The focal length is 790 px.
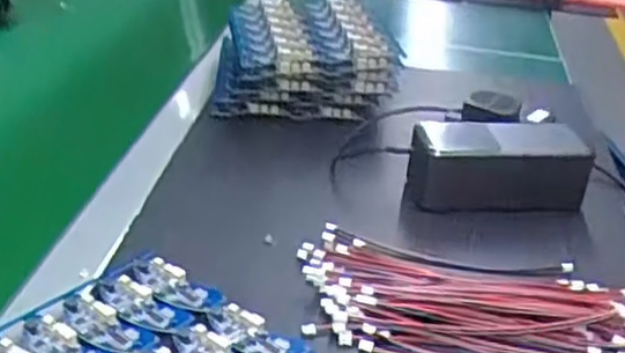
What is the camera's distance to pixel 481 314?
1.527 ft

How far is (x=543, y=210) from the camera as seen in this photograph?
60.8 cm

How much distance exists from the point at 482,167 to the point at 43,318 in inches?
12.28

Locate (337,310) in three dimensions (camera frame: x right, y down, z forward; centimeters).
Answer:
(1.5, 7.8, 46.1)

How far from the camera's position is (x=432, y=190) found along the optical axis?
592 mm

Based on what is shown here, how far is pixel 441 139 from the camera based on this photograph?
1.862ft

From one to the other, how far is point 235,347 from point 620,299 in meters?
0.23

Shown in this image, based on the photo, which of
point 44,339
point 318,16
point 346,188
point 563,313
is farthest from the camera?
point 318,16

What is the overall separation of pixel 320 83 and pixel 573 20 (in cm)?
49.4

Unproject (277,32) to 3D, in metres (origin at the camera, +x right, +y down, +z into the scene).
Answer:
(-0.030, -0.122, 0.680)

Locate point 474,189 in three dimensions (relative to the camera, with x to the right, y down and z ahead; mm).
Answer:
(120, 9, 587)

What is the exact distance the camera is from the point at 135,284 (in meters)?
0.47

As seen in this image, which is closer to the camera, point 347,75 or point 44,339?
point 44,339

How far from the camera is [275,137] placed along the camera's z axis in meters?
0.71

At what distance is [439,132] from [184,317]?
24.1cm

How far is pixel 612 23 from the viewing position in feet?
3.66

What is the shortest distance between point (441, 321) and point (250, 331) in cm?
11.3

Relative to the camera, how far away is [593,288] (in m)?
0.50

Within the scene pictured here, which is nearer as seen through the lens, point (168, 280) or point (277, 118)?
point (168, 280)

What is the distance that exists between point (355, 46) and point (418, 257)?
0.20 meters

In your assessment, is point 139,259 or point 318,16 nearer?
point 139,259

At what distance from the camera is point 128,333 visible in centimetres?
43.5

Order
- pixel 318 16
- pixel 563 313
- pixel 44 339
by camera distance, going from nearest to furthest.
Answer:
pixel 44 339 → pixel 563 313 → pixel 318 16
